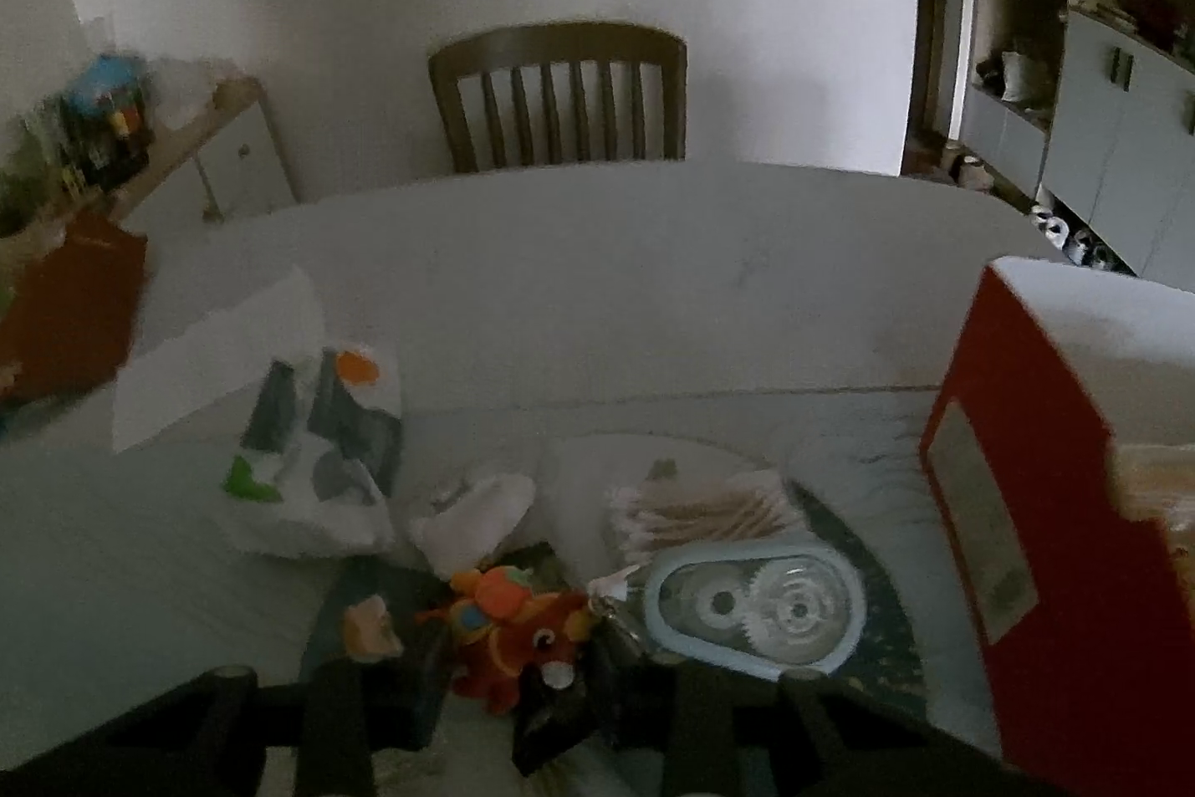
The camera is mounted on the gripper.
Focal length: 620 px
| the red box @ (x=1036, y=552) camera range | 157 millimeters |
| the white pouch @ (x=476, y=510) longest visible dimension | 54 millimeters |
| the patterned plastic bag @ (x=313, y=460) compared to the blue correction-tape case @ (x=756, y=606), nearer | the blue correction-tape case |
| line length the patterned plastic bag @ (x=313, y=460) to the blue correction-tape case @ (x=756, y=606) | 175 millimeters |
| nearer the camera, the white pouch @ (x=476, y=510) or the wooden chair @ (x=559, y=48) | the white pouch |
